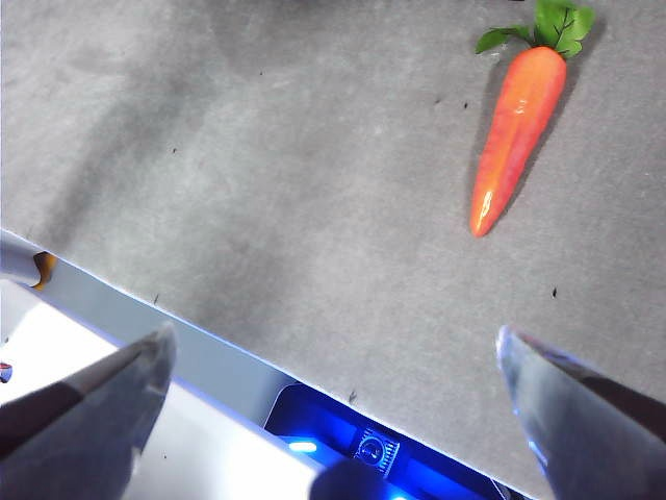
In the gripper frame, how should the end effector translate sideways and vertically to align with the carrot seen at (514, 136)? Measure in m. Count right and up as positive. 0.122, 0.026
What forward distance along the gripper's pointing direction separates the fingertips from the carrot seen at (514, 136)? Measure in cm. 22.1
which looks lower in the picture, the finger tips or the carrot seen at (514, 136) the finger tips
